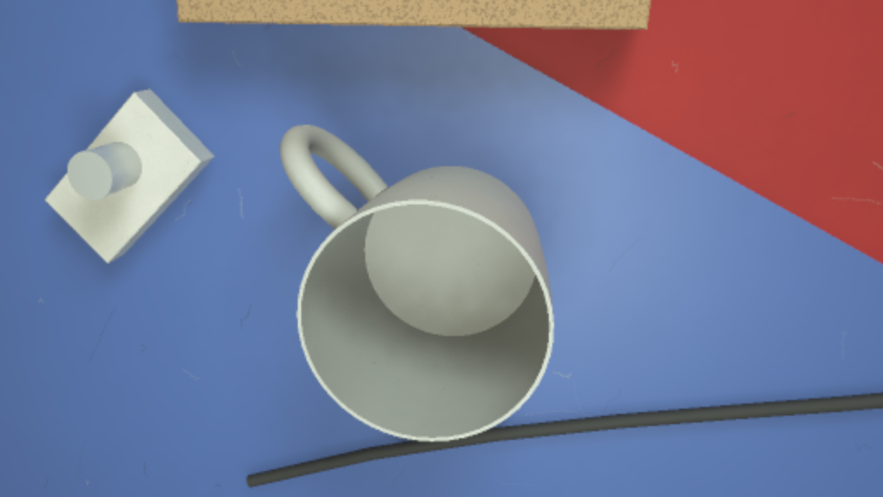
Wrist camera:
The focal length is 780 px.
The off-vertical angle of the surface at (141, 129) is 90°.
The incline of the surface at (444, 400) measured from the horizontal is 88°.
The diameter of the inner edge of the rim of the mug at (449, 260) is 8 centimetres.
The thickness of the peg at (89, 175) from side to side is 2 centimetres.
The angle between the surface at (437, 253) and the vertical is 90°.
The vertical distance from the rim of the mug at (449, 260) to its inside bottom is 8 centimetres.
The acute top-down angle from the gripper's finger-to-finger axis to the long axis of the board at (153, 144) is 45°.
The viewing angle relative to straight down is 18°.
